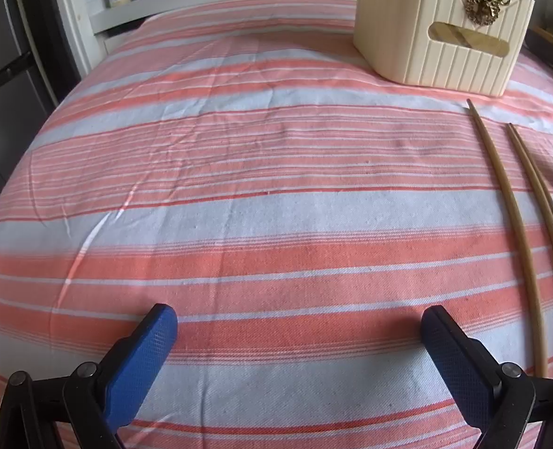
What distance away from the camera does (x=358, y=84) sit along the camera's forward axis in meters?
0.212

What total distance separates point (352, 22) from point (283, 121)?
0.289 metres

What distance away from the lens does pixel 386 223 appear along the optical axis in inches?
5.20

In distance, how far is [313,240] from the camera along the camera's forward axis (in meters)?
0.128

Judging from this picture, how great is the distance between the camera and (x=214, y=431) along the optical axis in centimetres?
8.3

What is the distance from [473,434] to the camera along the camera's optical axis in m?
0.071

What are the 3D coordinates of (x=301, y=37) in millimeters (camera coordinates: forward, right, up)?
(283, 25, 215)

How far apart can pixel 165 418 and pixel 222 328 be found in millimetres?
44

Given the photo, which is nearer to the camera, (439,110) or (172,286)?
(172,286)

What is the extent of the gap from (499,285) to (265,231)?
11.8cm

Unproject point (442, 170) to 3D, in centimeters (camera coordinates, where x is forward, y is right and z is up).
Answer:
(15.2, 10.0, 3.3)

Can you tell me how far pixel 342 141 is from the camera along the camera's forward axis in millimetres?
168

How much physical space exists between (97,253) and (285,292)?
9.9 centimetres

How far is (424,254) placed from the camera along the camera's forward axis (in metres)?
0.121

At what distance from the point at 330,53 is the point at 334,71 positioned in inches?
1.83

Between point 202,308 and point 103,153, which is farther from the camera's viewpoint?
point 103,153

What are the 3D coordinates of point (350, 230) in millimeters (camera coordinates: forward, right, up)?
(131, 34, -3)

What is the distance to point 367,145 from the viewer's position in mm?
165

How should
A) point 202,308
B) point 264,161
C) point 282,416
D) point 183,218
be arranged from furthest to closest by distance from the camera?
point 264,161 > point 183,218 > point 202,308 > point 282,416

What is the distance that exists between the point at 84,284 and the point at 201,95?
0.163 meters

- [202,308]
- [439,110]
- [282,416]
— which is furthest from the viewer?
[439,110]

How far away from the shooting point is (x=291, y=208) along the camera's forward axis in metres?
0.140

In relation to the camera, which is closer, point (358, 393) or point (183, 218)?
point (358, 393)
